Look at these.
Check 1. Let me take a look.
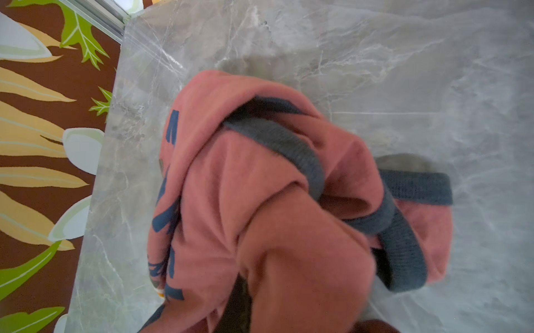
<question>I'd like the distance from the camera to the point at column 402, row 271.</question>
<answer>0.099 m.</answer>
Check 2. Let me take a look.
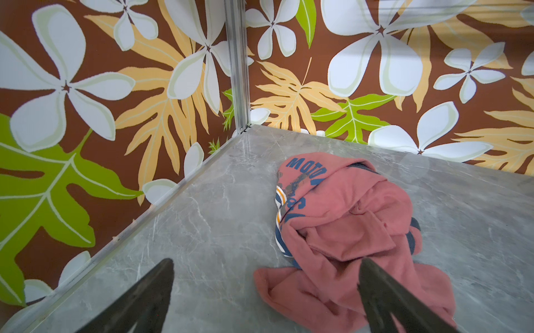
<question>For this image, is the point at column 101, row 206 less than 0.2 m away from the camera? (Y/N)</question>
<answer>N.</answer>
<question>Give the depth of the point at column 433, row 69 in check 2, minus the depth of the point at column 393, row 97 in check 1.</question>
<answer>0.241 m.</answer>
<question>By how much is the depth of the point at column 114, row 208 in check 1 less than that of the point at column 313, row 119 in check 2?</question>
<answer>0.291 m.</answer>
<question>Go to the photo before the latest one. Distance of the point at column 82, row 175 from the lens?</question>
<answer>0.299 m.</answer>
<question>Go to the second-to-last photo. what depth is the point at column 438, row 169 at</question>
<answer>0.114 m.</answer>
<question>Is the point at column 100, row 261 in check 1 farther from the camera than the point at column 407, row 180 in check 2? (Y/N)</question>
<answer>N.</answer>
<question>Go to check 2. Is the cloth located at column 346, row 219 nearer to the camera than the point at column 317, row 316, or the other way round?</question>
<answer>The point at column 317, row 316.</answer>
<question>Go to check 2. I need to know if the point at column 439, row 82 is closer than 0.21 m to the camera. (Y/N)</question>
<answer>N.</answer>
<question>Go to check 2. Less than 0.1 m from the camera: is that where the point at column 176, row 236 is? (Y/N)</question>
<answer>N.</answer>
